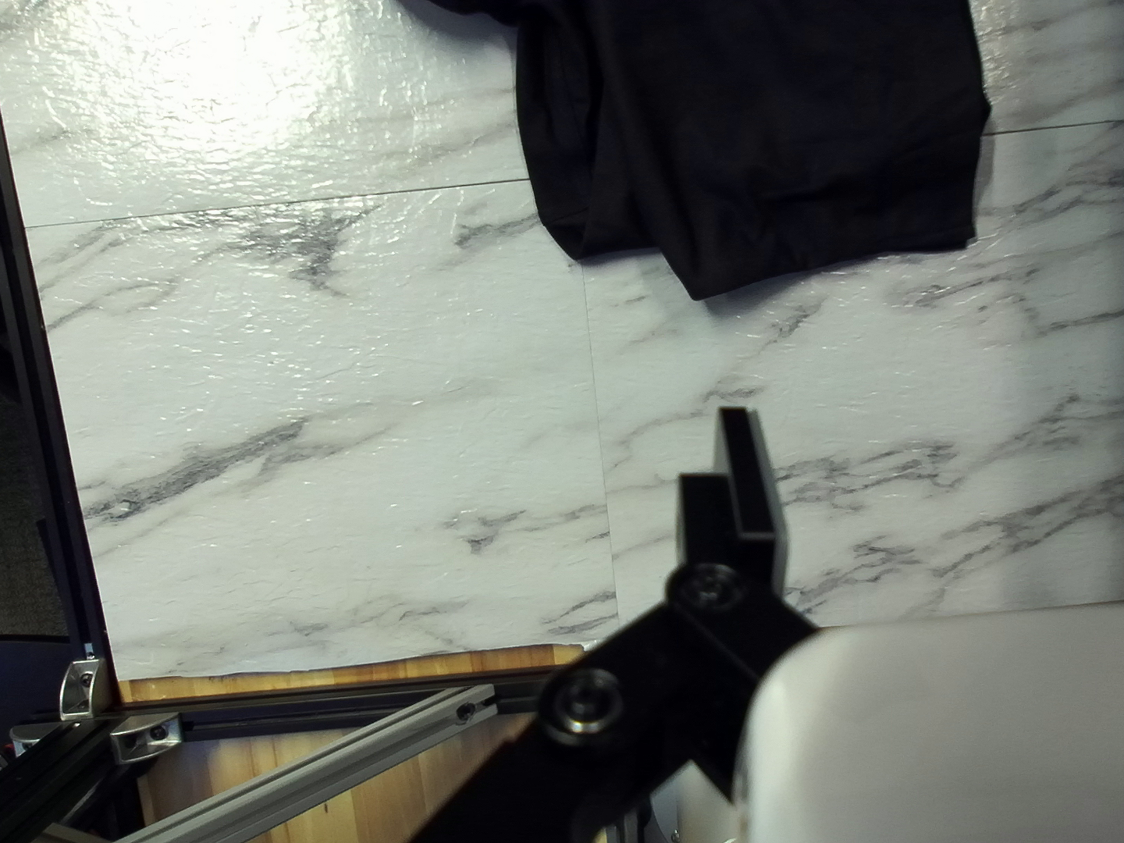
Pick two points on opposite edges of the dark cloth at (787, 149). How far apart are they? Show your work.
Actual size: about 24.7 cm
Edges: (524, 149), (978, 149)
Apparent size = 978 - 524 = 454 px
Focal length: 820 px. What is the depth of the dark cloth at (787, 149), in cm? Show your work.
Depth = focal length * actual size / apparent size = 820 * 24.7 / 454 = 44.6 cm
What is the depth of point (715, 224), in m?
0.451
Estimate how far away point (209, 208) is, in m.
0.455
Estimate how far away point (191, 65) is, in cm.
44.4
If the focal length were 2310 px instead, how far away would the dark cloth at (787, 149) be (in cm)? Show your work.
Depth = focal length * actual size / apparent size = 2310 * 24.7 / 454 = 125.7 cm
